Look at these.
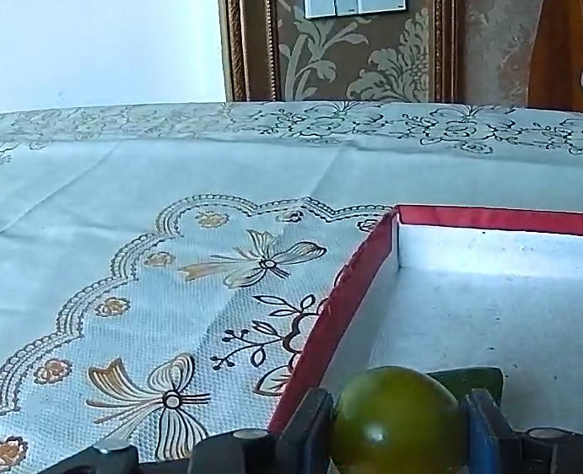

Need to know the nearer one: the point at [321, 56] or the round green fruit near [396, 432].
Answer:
round green fruit near [396, 432]
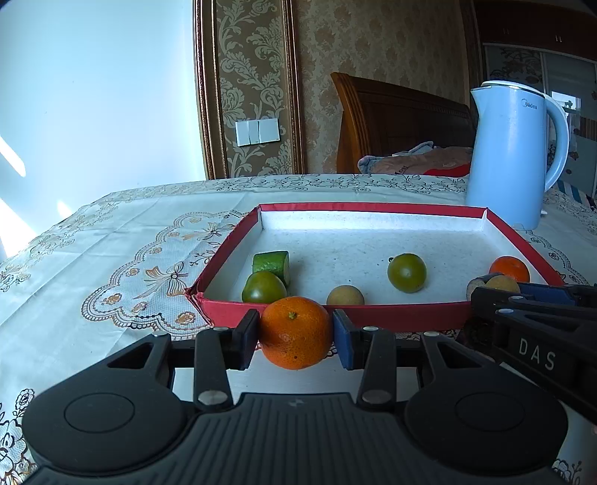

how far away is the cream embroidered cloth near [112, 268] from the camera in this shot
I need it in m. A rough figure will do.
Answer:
0.30
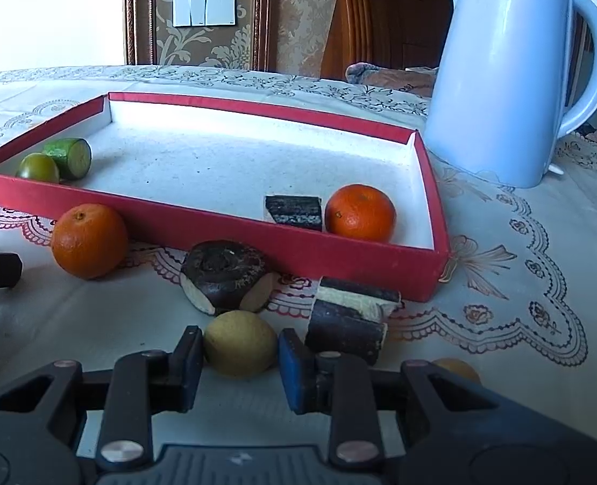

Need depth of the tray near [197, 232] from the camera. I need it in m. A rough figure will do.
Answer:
0.21
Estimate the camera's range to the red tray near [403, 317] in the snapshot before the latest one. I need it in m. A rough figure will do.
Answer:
0.18
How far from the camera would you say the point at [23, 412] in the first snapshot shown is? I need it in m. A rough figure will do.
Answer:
0.24
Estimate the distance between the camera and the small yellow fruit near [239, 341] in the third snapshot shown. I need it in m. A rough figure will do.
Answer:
0.13
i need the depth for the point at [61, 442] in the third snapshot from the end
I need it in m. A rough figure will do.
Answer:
0.23
